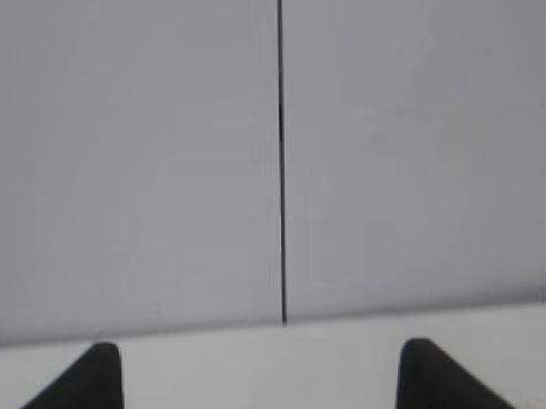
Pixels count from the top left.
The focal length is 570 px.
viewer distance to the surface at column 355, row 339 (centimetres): 65
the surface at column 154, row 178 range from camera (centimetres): 58
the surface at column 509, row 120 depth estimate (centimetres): 60
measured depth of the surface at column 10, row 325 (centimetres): 61
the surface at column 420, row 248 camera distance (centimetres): 64
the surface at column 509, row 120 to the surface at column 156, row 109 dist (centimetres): 36
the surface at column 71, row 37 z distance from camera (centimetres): 53
